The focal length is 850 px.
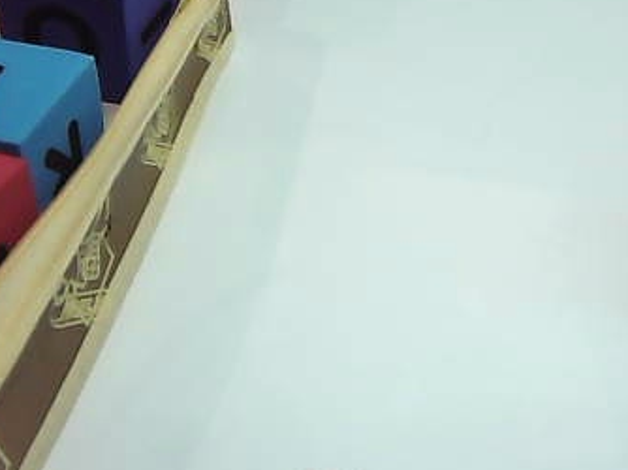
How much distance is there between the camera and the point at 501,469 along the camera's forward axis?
0.236 metres

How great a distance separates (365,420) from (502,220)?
10.3cm

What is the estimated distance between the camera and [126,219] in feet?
0.913

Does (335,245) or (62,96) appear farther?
(335,245)

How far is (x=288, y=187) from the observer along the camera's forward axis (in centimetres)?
31.8

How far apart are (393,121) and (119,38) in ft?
0.369

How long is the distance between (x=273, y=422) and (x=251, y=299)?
0.046 metres

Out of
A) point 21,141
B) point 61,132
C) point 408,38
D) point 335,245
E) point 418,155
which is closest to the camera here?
point 21,141

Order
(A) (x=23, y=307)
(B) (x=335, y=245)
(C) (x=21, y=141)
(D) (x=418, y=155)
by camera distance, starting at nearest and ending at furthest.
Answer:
(A) (x=23, y=307), (C) (x=21, y=141), (B) (x=335, y=245), (D) (x=418, y=155)

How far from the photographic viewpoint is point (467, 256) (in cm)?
29.7

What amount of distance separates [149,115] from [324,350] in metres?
0.090

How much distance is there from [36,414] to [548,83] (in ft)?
0.866

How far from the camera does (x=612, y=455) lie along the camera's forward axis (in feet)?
0.791

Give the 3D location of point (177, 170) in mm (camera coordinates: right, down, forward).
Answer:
(-49, -24, 319)

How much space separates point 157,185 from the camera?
0.992ft

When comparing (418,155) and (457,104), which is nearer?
(418,155)

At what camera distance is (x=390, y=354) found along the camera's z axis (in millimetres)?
263

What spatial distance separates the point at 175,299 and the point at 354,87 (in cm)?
14.1

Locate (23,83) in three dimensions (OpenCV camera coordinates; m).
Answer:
(-0.086, -0.046, 0.264)

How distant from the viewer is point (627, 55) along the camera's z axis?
0.412 metres

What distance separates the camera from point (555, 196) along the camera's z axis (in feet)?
1.064

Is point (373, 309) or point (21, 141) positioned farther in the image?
point (373, 309)

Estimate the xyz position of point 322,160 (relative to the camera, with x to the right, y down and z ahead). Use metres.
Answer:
(0.003, -0.029, 0.331)
